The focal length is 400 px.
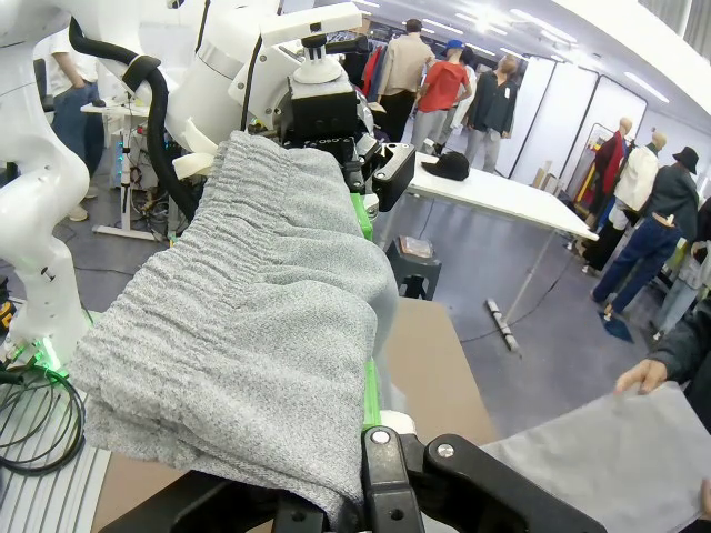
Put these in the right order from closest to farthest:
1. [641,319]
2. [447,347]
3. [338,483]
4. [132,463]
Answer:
[338,483] → [132,463] → [447,347] → [641,319]

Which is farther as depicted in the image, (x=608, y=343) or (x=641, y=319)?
(x=641, y=319)

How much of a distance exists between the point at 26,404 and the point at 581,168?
16.841ft

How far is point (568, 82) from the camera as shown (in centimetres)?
434.9

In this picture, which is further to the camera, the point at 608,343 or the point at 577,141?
the point at 577,141

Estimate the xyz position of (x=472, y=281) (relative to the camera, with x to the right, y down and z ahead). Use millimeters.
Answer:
(849, 34, 2857)

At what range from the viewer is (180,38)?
6.167ft

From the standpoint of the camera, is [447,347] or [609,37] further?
[609,37]

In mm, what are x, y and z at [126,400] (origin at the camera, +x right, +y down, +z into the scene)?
(-53, 29, 80)

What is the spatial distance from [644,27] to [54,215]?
420.6cm

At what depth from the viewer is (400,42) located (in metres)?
3.430

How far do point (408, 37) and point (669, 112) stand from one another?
12.445 ft

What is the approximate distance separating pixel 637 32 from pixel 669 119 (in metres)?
2.114

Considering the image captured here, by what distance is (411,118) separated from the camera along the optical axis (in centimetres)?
383.2

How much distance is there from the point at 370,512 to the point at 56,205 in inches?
26.20

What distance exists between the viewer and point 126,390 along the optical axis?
0.079 metres

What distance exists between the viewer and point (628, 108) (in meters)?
4.076

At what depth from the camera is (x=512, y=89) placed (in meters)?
3.800

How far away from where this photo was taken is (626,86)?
4021 mm

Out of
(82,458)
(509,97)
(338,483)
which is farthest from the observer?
(509,97)

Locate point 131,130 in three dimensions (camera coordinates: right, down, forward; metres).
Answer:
(-1.259, -0.822, 1.917)

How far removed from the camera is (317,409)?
9.2 centimetres

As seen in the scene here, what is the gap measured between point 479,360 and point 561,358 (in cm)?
66.5
